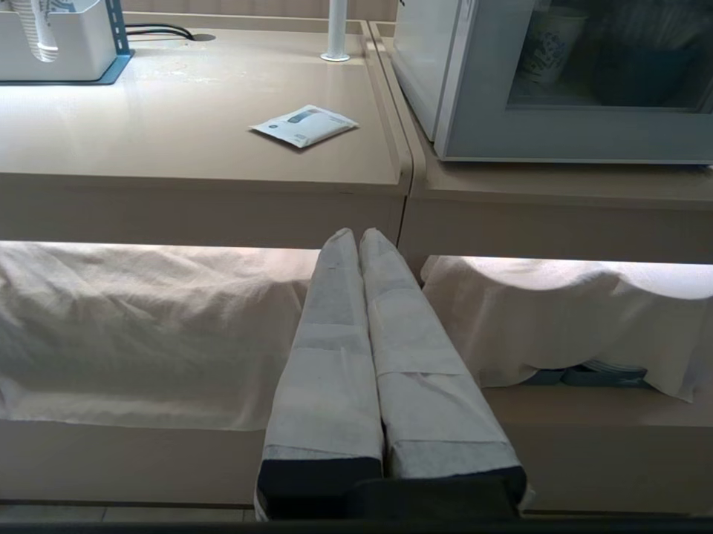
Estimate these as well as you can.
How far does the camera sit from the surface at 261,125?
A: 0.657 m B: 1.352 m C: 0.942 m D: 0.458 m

A

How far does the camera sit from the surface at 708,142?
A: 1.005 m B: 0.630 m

B

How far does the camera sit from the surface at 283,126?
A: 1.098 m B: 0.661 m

B

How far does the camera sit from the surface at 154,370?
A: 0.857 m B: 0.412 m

A

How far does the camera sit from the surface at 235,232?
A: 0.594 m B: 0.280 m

A

